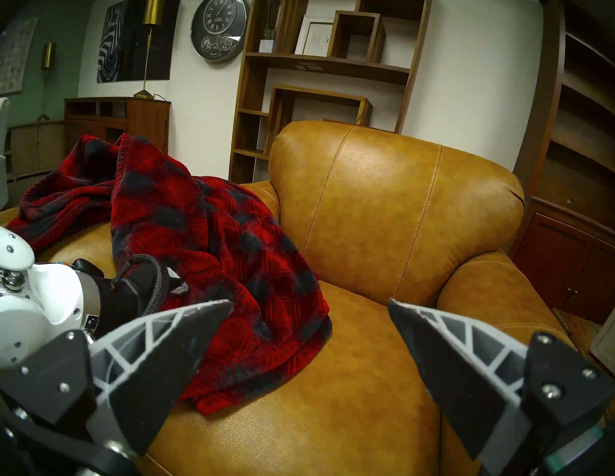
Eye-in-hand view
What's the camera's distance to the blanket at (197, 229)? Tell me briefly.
0.46 m.
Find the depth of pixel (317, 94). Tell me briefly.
1.45 m.
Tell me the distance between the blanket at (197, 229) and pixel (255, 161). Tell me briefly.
Roughly 1.73 m.
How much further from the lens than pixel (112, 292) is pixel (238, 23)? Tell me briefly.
Around 1.45 m deeper.
